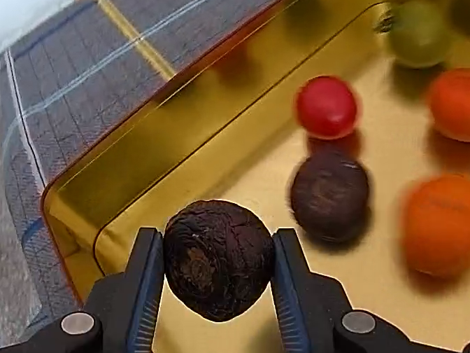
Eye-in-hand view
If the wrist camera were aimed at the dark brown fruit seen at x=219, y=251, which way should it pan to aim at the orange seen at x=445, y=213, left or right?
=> right
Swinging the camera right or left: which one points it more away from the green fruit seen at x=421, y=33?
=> left
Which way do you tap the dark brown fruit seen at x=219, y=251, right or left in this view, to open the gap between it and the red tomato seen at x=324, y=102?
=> left
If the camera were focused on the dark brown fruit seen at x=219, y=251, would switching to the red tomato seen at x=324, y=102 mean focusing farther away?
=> yes
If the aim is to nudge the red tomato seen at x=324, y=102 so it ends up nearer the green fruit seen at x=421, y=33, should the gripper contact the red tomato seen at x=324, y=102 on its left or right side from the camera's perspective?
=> left
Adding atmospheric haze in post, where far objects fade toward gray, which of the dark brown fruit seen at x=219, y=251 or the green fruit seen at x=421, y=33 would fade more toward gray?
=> the green fruit
